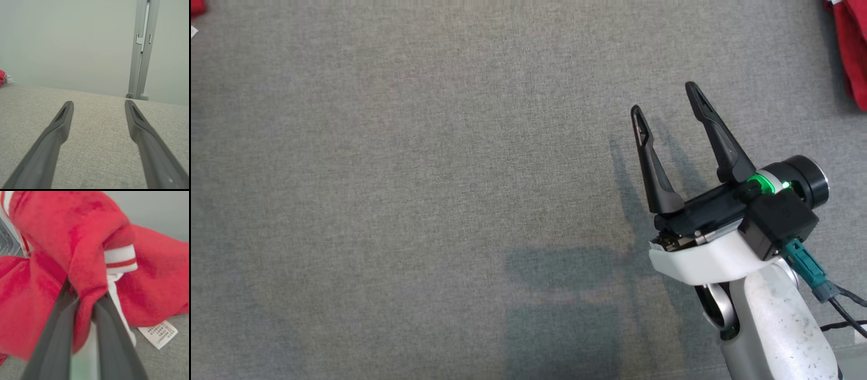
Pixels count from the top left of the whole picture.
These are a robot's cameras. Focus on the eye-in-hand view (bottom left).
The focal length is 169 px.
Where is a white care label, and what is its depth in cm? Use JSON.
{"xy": [157, 334], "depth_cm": 15.0}
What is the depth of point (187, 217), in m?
0.439
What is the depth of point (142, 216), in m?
0.475
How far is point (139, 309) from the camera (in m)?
0.143
